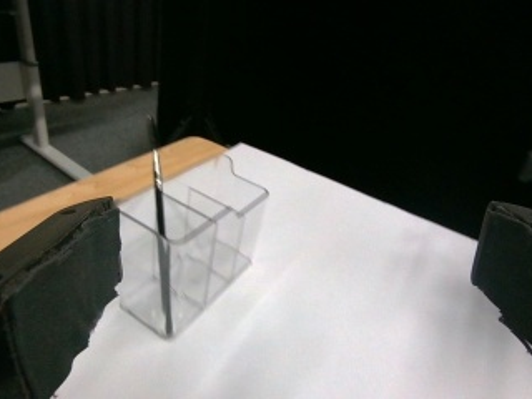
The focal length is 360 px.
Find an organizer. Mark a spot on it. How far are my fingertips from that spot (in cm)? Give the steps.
Where the fingertips would meet: at (294, 206), depth ≈ 11.2 cm
Organizer: at (211, 200), depth ≈ 31.3 cm
Ahead = object depth − fingertip depth = 31.3 − 11.2 = 20.1 cm
Right of the fingertips ≈ -5.4 cm
Down from the fingertips ≈ -0.2 cm
Total distance = √(ahead² + right² + down²) = √(20.1² + (-5.4)² + (-0.2)²) = 20.8 cm
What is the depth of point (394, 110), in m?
1.079
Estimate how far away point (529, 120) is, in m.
0.896
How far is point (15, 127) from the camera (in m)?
1.869
